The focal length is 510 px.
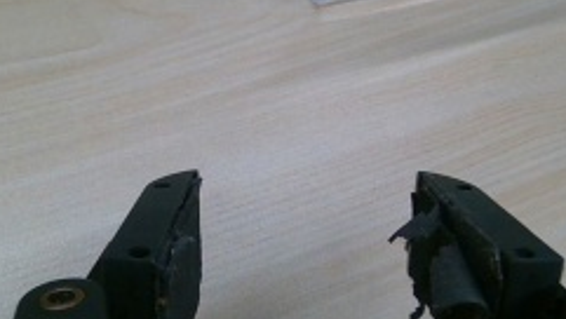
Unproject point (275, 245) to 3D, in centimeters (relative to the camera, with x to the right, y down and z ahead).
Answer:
(-0.2, 2.4, 14.0)

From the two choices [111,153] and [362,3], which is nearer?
[111,153]

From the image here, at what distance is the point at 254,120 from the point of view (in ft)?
0.53

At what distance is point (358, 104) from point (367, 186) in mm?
32

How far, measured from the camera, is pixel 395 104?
0.18m

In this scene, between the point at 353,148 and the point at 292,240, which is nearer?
the point at 292,240

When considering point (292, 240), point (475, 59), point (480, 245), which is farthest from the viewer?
point (475, 59)

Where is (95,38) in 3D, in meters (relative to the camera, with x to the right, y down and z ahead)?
(-0.063, -0.040, 0.170)

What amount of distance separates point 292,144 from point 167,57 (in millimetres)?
52

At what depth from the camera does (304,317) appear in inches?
5.11

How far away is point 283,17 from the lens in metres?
0.19

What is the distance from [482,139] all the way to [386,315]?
75mm

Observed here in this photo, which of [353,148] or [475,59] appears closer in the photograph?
[353,148]

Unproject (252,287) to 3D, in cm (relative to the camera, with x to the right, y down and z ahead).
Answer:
(-0.8, 3.4, 13.2)

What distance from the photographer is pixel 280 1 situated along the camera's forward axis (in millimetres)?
196

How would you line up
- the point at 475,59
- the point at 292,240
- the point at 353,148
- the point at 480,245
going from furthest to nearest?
the point at 475,59
the point at 353,148
the point at 292,240
the point at 480,245

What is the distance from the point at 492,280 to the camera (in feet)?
0.24

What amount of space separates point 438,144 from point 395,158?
0.02m

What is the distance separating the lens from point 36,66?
0.524 feet

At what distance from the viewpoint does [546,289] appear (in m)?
0.07

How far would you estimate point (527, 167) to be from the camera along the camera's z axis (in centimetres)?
17.1
